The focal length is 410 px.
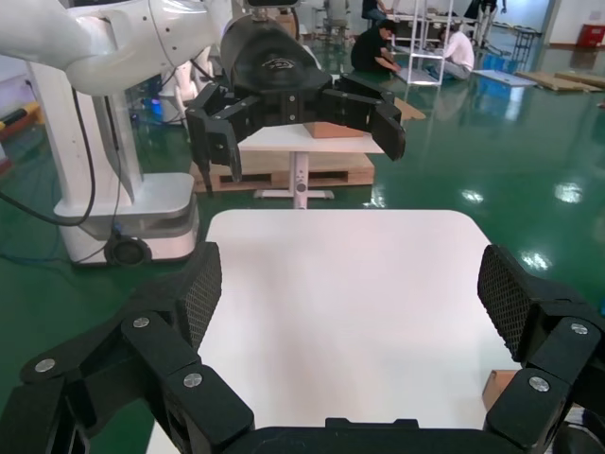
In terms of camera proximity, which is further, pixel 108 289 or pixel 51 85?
pixel 108 289

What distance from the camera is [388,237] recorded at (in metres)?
0.837

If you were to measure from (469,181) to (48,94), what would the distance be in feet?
7.694

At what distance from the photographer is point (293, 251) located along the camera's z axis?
2.675ft

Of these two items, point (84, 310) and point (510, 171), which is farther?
point (510, 171)

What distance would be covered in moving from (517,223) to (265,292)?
197.8 centimetres

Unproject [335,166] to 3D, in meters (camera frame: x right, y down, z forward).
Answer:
(0.223, -0.401, 2.761)

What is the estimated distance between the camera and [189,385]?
82 mm

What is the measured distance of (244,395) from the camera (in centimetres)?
54.6

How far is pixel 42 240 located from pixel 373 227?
2.038 metres

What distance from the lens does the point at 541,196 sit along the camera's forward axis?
248.0cm

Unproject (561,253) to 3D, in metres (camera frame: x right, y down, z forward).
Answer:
(1.297, 0.134, 1.970)

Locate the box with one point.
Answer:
(495, 387)

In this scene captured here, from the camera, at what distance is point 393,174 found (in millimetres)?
2852

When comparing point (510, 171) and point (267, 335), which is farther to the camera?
point (510, 171)

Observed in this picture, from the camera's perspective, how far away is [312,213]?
0.937m

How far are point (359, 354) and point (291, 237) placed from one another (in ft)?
1.070

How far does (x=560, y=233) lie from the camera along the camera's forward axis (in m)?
2.119
